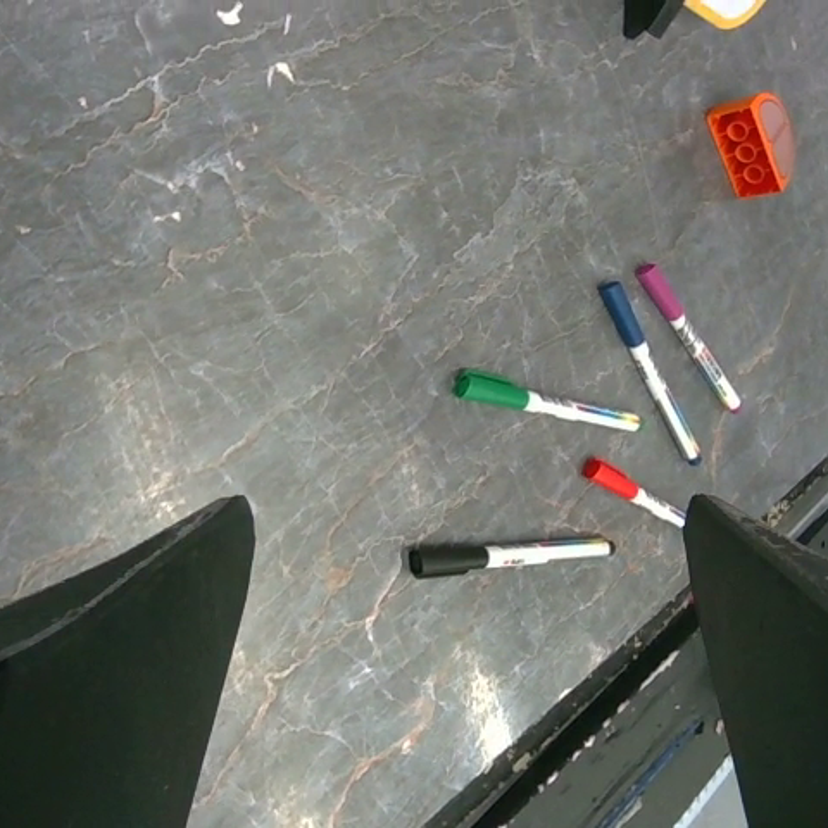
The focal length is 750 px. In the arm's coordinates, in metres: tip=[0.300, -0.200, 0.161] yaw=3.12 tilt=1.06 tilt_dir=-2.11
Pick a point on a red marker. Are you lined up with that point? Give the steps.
Red marker: pixel (601, 473)
Where the gripper would land if lowered straight down: (189, 463)
Error right in the picture ≈ 0.222 m
Error up in the picture ≈ -0.018 m
Picture right, in the arm's axes = (cos(yaw), sin(yaw)) = (cos(3.12), sin(3.12)) = (-1.000, 0.022)
Picture up, in the arm's axes = (-sin(yaw), cos(yaw)) = (-0.022, -1.000)
Move = error right × picture right + error up × picture up = 0.222 × (-1.000, 0.022) + (-0.018) × (-0.022, -1.000) = (-0.222, 0.023) m
Target = tip + move = (0.300, -0.200) + (-0.222, 0.023) = (0.078, -0.177) m
Length of the move = √((-0.222)² + 0.023²) = 0.223 m
Lined up (within 0.02 m)? 0.223 ≥ 0.02, so no
